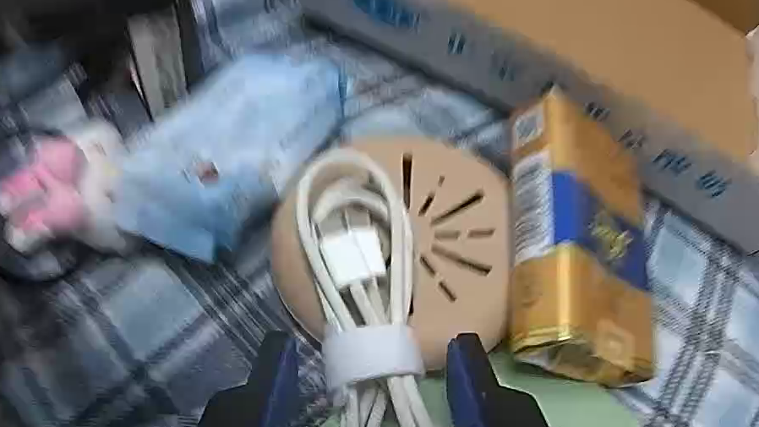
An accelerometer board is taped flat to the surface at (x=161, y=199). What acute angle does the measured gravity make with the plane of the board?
40°
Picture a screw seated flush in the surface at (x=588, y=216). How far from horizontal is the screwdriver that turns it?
61°
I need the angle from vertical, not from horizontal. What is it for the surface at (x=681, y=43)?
86°
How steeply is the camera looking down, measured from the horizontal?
57°
